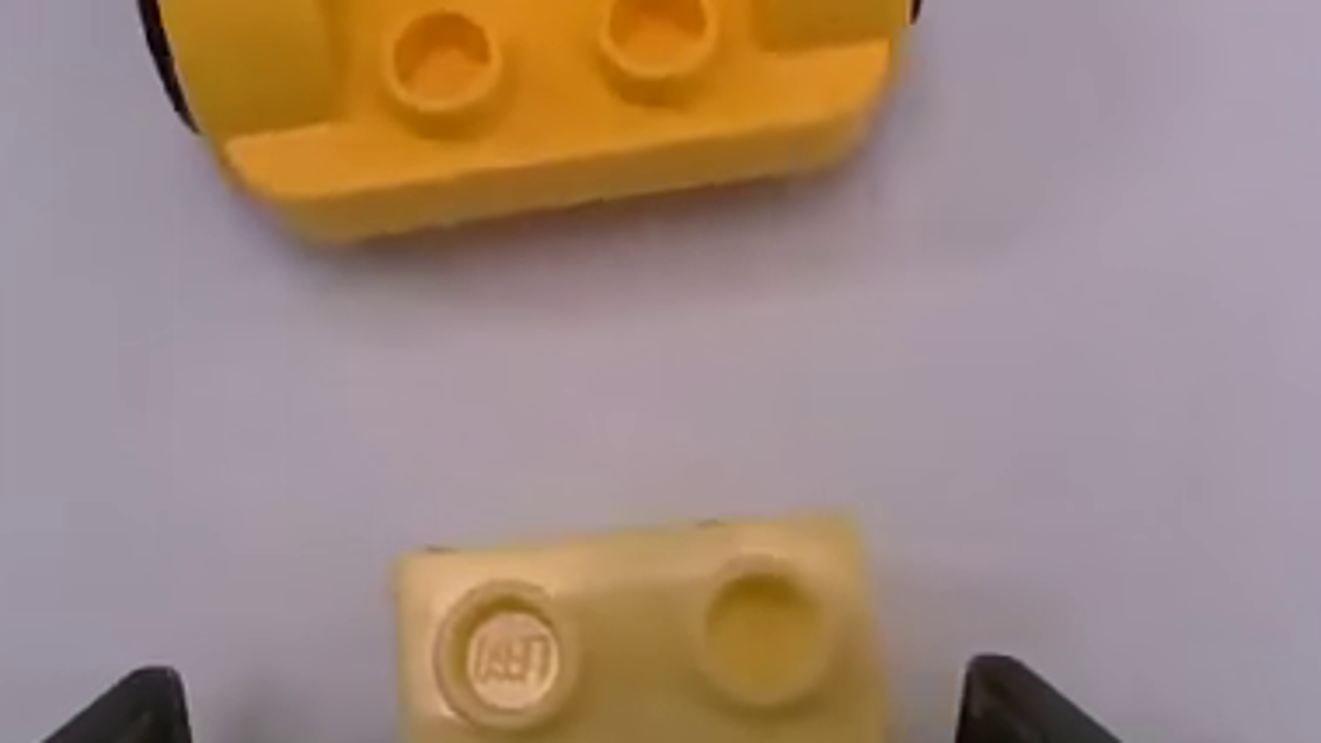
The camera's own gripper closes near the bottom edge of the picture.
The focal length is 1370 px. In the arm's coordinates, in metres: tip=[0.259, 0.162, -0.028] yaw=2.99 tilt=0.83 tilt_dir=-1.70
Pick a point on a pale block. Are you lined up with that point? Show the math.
Pale block: at (643, 730)
Going straight down, the gripper lands at: (579, 741)
Offset right in the picture ~ 0.005 m
Offset up in the picture ~ 0.000 m
Picture right, in the arm's axes = (cos(yaw), sin(yaw)) = (cos(2.99), sin(2.99)) = (-0.989, 0.151)
Picture up, in the arm's axes = (-sin(yaw), cos(yaw)) = (-0.151, -0.989)
Move = offset right * picture right + offset up * picture up = 0.005 * (-0.989, 0.151) + 0.000 * (-0.151, -0.989) = (-0.005, 0.001) m
Target = tip + move = (0.259, 0.162) + (-0.005, 0.001) = (0.254, 0.163) m
Distance to move = sqrt((-0.005)**2 + 0.001**2) = 0.005 m
Lined up (within 0.02 m)? 0.005 < 0.02, so yes
